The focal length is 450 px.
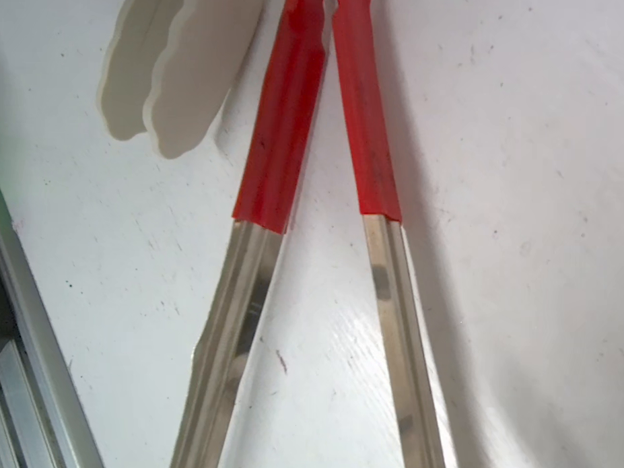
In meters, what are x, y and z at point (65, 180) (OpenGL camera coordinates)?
(-0.128, 0.025, -0.303)

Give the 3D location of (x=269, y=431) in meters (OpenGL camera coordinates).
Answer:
(-0.015, -0.076, -0.191)

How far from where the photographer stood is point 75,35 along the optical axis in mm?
315

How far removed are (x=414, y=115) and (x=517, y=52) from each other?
0.04m

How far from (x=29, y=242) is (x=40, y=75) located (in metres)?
0.09

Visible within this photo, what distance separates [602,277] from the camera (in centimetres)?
12.0

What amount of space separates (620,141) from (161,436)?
0.23 m

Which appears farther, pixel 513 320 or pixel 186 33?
pixel 186 33

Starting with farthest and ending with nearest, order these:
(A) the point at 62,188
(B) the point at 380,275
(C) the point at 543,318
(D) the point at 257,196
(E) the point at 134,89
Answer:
(A) the point at 62,188 → (E) the point at 134,89 → (D) the point at 257,196 → (B) the point at 380,275 → (C) the point at 543,318

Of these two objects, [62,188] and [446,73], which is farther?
[62,188]

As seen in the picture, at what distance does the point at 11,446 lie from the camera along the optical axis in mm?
302

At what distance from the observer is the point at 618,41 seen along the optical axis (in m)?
0.13

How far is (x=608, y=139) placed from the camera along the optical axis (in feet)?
0.41

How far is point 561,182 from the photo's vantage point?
0.434ft

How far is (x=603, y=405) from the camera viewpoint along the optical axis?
115 mm

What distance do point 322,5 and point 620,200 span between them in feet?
0.45

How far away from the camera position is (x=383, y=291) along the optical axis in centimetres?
14.9

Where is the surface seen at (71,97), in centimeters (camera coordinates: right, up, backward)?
(-12.6, 6.8, -30.9)

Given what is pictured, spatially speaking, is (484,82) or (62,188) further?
(62,188)

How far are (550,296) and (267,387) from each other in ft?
0.39

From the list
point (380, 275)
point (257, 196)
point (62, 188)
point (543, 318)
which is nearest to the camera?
point (543, 318)

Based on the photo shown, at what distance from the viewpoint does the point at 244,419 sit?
0.20 meters

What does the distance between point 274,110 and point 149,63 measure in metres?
0.07
